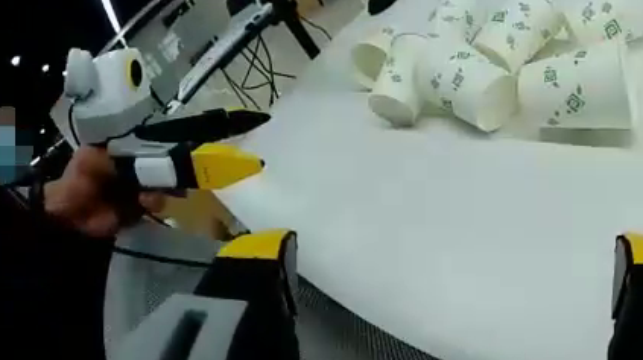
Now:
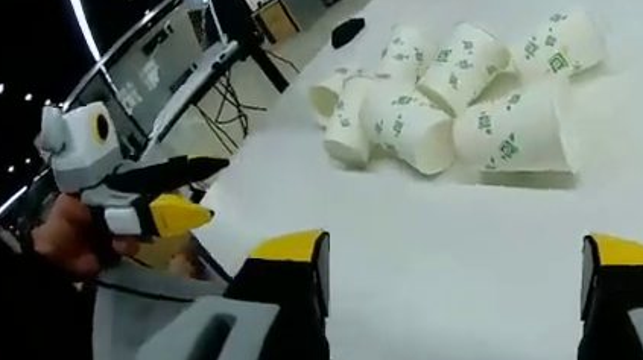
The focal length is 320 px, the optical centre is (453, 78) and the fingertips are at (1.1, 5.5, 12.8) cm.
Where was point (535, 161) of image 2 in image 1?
[598, 118]
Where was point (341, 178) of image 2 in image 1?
[387, 136]
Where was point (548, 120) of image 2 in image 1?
[615, 76]
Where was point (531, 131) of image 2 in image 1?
[599, 85]
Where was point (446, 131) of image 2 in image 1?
[508, 85]
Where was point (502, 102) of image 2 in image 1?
[568, 57]
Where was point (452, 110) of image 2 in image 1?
[509, 68]
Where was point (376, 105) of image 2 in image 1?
[431, 60]
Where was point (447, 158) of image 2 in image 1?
[505, 115]
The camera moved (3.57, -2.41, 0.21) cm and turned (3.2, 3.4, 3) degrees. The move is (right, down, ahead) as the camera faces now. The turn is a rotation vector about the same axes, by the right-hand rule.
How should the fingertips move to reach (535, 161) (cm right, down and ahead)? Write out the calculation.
Match in image 1: (598, 118)
Lens distortion: too large to triangulate
Estimated depth ≈ 20.9 cm
Right of the camera ≈ 5.6 cm
Down from the camera ≈ 5.7 cm
From the fingertips = (right, down, depth) − fingertips = (5.6, 5.7, 20.9) − (1.1, 5.5, 12.8) = (4.5, 0.2, 8.1) cm
Between the fingers? no
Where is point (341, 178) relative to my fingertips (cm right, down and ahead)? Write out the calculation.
Match in image 1: (387, 136)
Lens distortion: too large to triangulate
Estimated depth ≈ 33.0 cm
Right of the camera ≈ -12.6 cm
Down from the camera ≈ 11.1 cm
From the fingertips = (right, down, depth) − fingertips = (-12.6, 11.1, 33.0) − (1.1, 5.5, 12.8) = (-13.7, 5.6, 20.2) cm
Between the fingers? no
